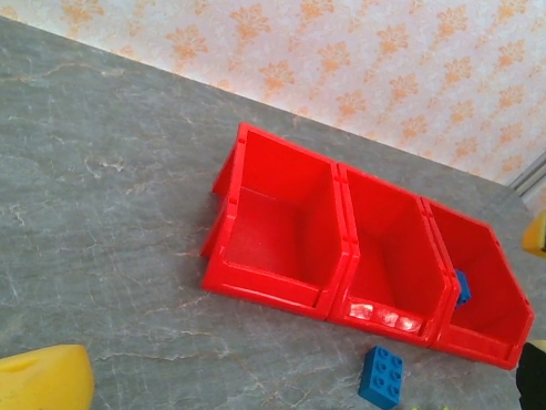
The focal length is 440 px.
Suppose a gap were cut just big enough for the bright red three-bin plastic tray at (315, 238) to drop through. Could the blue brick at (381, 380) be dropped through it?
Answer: yes
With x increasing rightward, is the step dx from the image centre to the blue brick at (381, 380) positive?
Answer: yes
